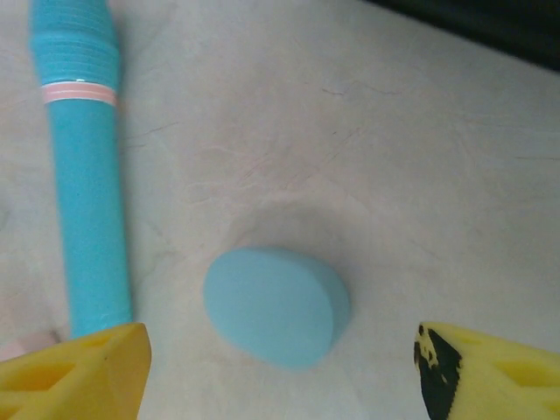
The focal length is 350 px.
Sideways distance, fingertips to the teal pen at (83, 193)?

left by 0.106 m

